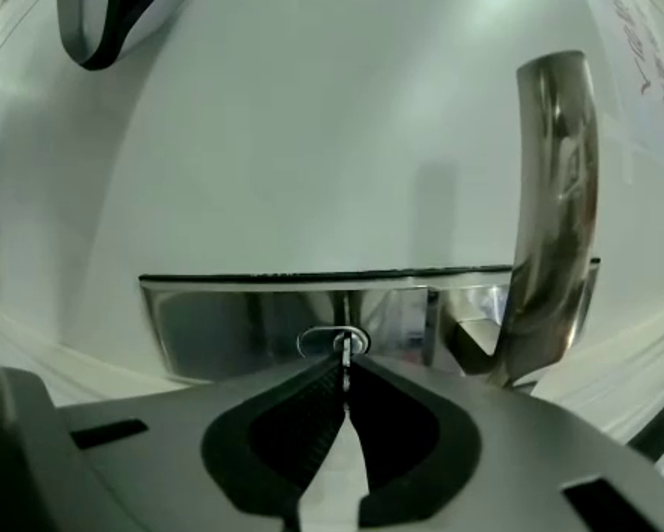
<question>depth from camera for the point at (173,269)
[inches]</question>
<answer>Roughly 5.1 inches from the viewpoint.</answer>
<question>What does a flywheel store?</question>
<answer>Rotational energy</answer>
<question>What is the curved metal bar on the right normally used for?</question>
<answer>Gripping it as a handle</answer>
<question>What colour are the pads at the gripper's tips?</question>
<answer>Black</answer>
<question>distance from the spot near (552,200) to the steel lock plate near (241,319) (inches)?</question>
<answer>approx 6.0 inches</answer>
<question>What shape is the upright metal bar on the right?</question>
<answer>Long and slightly curved</answer>
